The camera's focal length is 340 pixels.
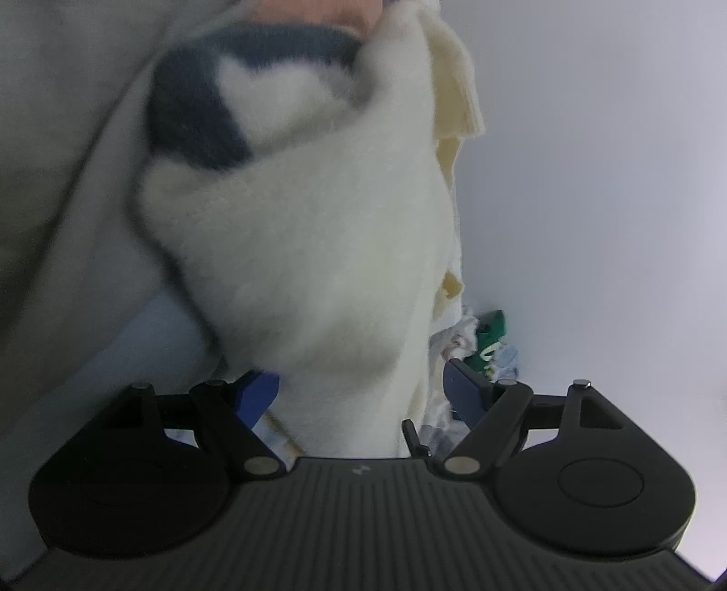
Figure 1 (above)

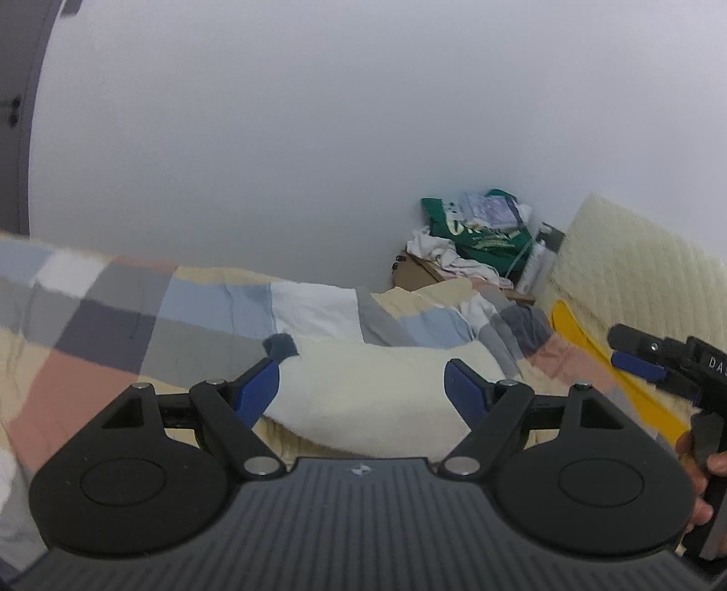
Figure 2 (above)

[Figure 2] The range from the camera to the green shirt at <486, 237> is 1.43 m.
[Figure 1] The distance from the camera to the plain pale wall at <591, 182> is 0.97 m.
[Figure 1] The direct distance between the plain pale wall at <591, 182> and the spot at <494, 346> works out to 0.81 m.
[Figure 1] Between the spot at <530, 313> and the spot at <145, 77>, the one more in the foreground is the spot at <145, 77>.
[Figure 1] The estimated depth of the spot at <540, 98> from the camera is 0.89 m.
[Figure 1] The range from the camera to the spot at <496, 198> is 1.16 m.
